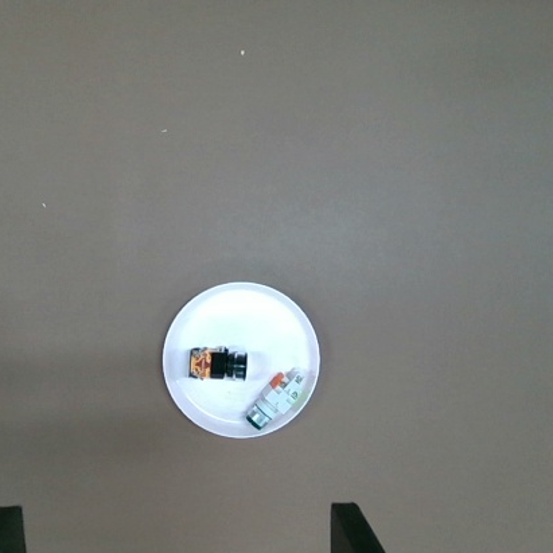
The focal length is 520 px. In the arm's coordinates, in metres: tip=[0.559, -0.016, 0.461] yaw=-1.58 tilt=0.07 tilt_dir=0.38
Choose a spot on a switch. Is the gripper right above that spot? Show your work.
Switch: pixel (218, 365)
Spot straight below the gripper: (208, 355)
Offset right in the image ≈ 0.011 m
Offset up in the image ≈ -0.011 m
Image right, in the arm's axes = (cos(yaw), sin(yaw)) = (cos(-1.58), sin(-1.58)) = (-0.009, -1.000)
Image up, in the arm's axes = (-sin(yaw), cos(yaw)) = (1.000, -0.009)
Move = offset right · image right + offset up · image up = 0.011 · (-0.009, -1.000) + (-0.011) · (1.000, -0.009) = (-0.011, -0.011) m
New position = tip + move = (0.559, -0.016) + (-0.011, -0.011) = (0.548, -0.027) m
Length of the move = √((-0.011)² + (-0.011)²) = 0.016 m
Lined up (within 0.02 m)? 0.016 < 0.02, so yes
